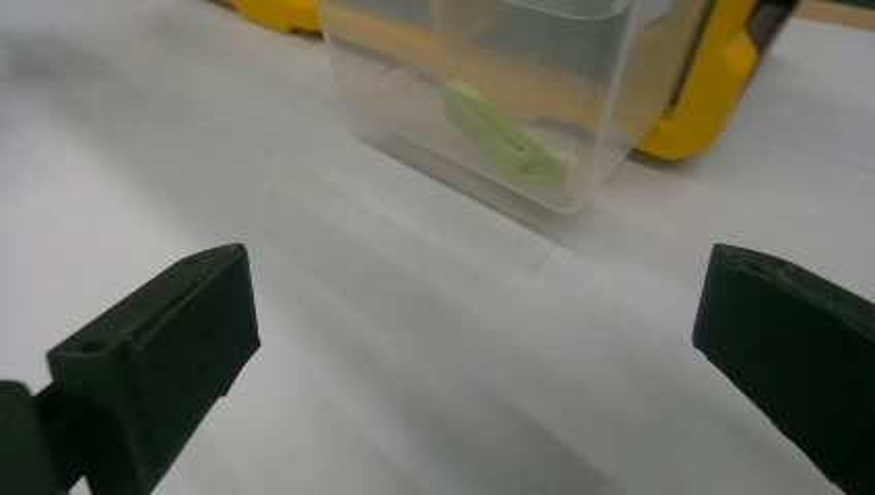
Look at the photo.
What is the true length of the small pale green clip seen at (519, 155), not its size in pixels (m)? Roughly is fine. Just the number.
0.05
